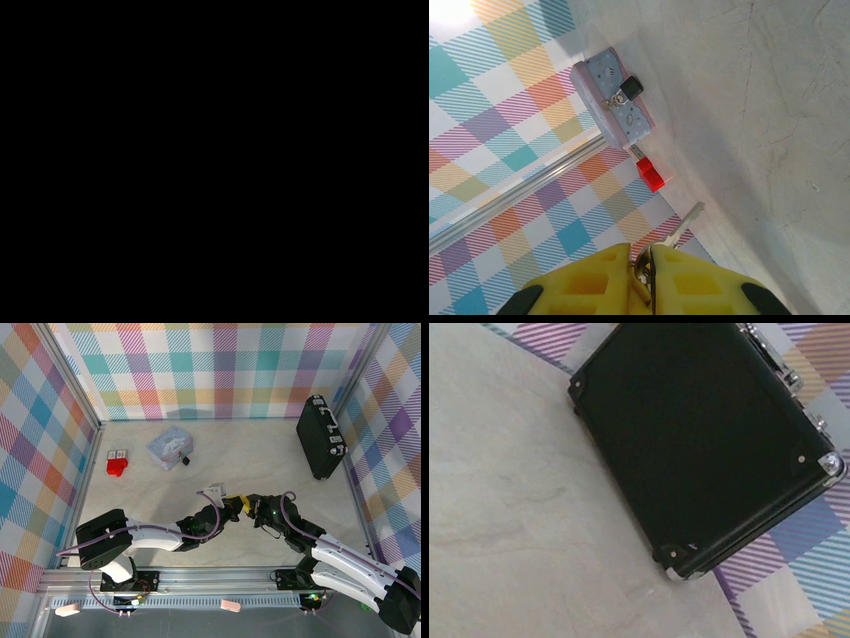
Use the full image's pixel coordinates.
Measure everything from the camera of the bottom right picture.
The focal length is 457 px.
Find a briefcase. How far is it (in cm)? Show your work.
Pixel: (700, 419)
Edge pixels: (611, 473), (780, 358)
Span in the image = sqrt((780 - 611)^2 + (473 - 358)^2) = 204 px
True span ≈ 21.8 cm
Depth = focal length * true span / span in the image = 457 * 21.8 / 204 = 48.8 cm
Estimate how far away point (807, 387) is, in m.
0.632
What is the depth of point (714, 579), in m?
0.602
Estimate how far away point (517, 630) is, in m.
0.314
